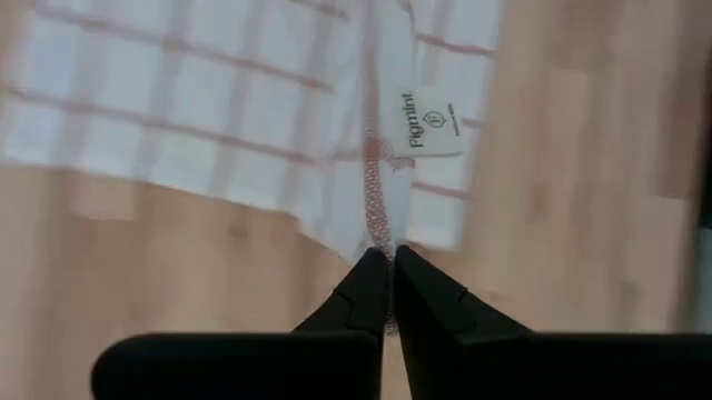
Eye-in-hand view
Depth reading at the spot at [149, 238]? No need to be exact. Say it as you would aloud. -> Twenty-nine centimetres
Depth reading at the spot at [26, 373]? No need to be exact. Say it as you would aloud. -> Twenty-eight centimetres
Less than 80 centimetres from the camera: is that where the spot at [481, 117] is? True or false? -> True
Tell me if the spot at [450, 292] is beyond 5 centimetres from the camera. True or false? -> True
Quick check: how far is the spot at [28, 81] from the spot at [149, 238]? No need to be exact. Say it as you would aloud. -> Fourteen centimetres
What distance separates the spot at [28, 81] from the camera? No need to be exact. Say it as you would aloud. -> Twenty-seven centimetres
Estimate the real-world distance between the spot at [66, 17] and the spot at [26, 373]. No need to be exact. Say it as you would aloud. -> Twenty-eight centimetres
